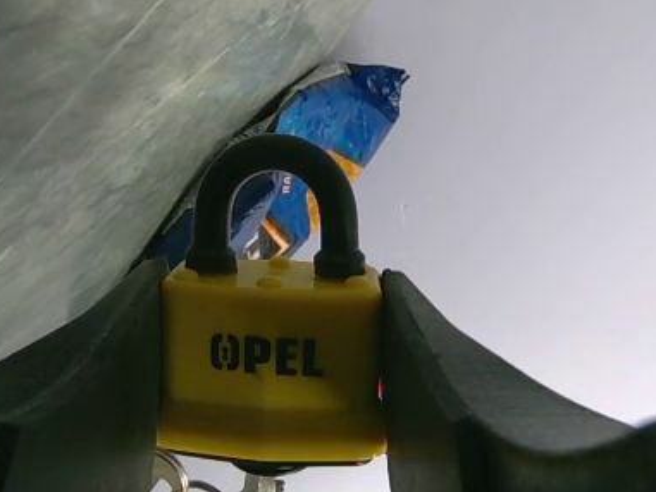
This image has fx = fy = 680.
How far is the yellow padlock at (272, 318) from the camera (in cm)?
13.3
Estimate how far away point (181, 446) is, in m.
0.13
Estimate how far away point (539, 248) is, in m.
0.63
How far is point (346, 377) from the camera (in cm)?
12.8
